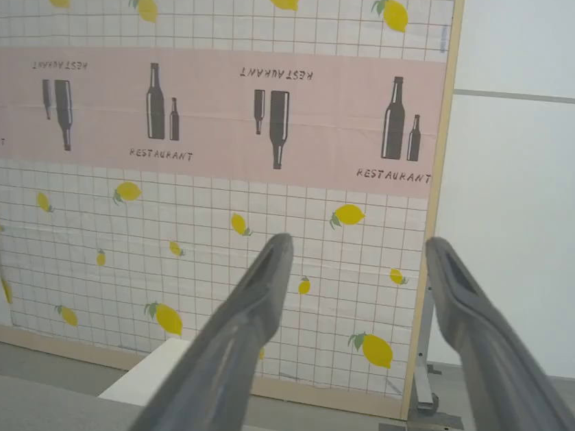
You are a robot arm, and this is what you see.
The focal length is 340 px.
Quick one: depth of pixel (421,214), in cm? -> 76.9 cm
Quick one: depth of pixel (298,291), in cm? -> 90.1 cm
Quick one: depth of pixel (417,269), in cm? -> 79.2 cm
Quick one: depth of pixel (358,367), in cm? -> 88.5 cm
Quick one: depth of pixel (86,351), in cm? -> 116.5 cm
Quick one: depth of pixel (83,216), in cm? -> 105.9 cm
